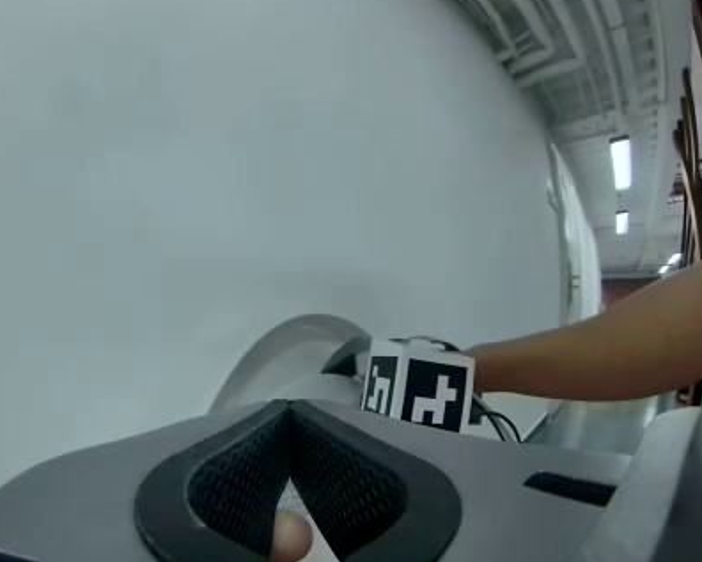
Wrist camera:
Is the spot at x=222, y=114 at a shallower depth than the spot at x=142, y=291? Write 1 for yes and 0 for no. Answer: 0
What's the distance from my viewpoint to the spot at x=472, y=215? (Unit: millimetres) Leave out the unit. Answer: 740
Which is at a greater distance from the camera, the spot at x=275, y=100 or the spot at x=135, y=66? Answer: spot at x=275, y=100
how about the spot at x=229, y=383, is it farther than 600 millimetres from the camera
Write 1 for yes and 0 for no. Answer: 0
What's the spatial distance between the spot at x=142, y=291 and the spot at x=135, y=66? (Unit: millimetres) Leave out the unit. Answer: 318
